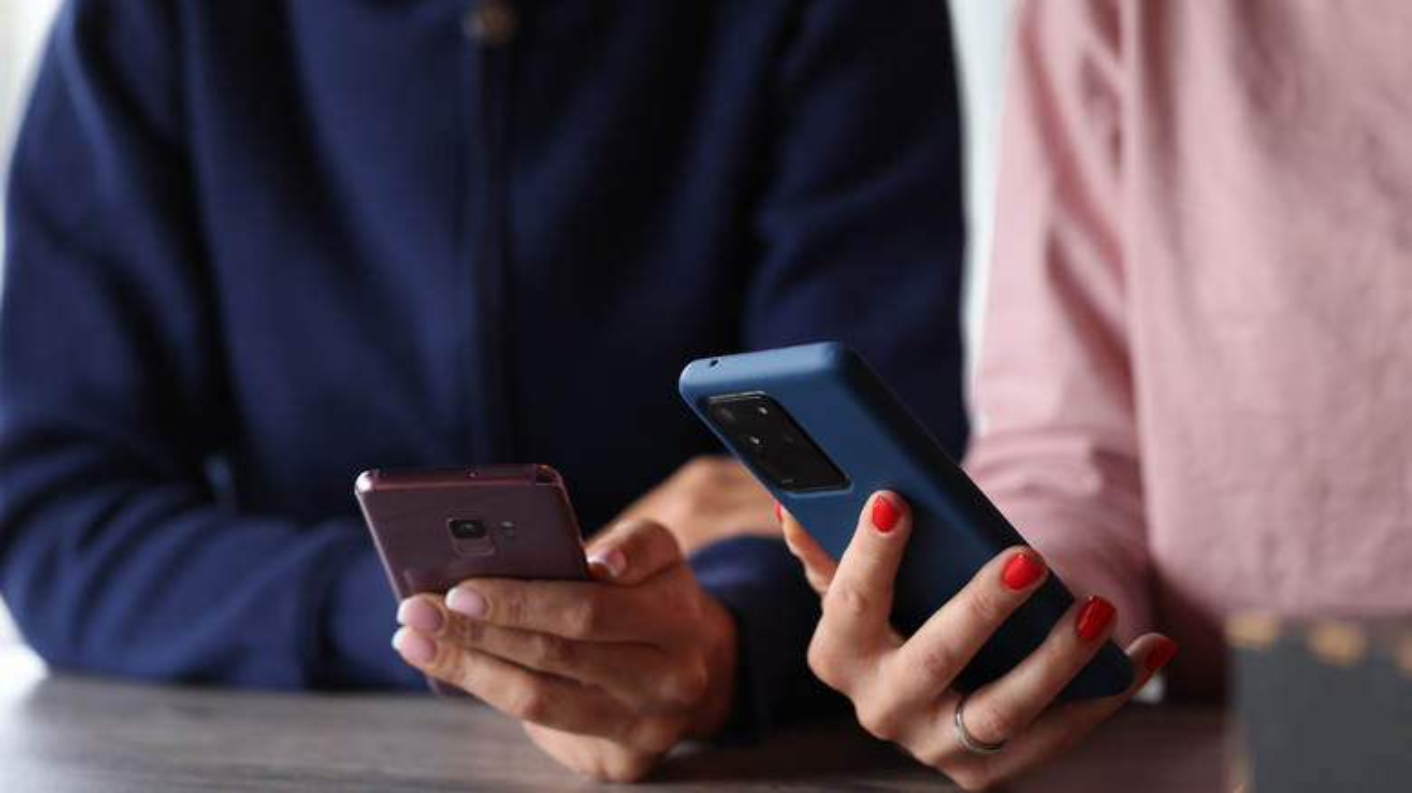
I want to know how far the blue smartphone at (864, 455) is from the camera. I need it in inches.
Answer: 23.7 inches
I want to know how far the burgundy smartphone at (469, 527) is from the camera. I need it in inches.
Answer: 26.7 inches
I want to know how far the surface at (58, 364) is from the camera. I need it in inches.
Answer: 39.6 inches
I want to know how far the surface at (467, 368) is from the camera. I need it in inches.
Answer: 39.5 inches
I want to know how far the surface at (1233, 305) is from the camera. I need it in inches.
Answer: 31.6 inches
